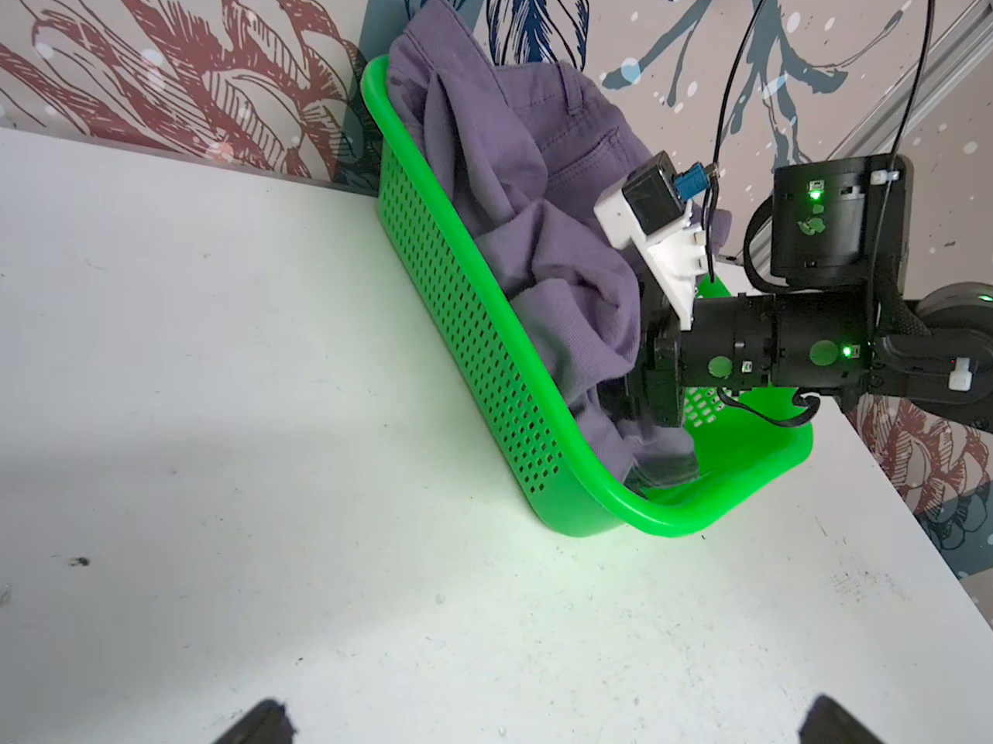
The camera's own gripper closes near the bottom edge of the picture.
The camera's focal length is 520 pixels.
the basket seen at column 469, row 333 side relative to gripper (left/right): Left
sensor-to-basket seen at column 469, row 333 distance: 34.7 centimeters
